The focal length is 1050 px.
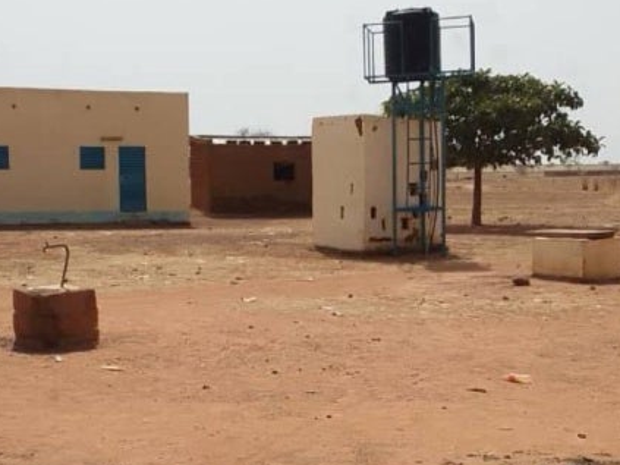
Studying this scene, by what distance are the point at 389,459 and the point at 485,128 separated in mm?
23221

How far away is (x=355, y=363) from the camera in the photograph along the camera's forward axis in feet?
32.3

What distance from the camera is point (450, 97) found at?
97.8 ft

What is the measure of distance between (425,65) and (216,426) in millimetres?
14608

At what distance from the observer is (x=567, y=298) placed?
14.5 metres

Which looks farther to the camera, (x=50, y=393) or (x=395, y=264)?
(x=395, y=264)

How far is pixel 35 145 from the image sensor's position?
1216 inches

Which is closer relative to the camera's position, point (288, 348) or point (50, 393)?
point (50, 393)

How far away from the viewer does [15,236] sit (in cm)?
2543

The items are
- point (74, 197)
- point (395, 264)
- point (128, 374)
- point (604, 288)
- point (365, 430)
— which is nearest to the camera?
point (365, 430)

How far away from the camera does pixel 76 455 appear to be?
21.4 ft

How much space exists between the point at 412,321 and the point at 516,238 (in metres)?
13.9

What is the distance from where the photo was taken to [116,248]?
74.3 ft

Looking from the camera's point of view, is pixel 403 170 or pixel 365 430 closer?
pixel 365 430

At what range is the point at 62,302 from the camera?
10310 millimetres

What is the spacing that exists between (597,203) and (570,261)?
31.4 meters

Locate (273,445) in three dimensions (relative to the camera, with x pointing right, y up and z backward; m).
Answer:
(-0.24, -1.40, -6.87)

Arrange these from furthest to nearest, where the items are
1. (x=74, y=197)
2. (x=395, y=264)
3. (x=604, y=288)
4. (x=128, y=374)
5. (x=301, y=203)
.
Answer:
(x=301, y=203), (x=74, y=197), (x=395, y=264), (x=604, y=288), (x=128, y=374)

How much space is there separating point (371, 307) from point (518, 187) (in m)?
57.3

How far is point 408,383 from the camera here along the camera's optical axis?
8.94 meters

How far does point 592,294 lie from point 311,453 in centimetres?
924

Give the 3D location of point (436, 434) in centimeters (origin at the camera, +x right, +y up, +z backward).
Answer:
(85, -137, -712)

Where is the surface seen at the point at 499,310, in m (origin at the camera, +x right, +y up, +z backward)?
(2.40, -0.99, -13.38)
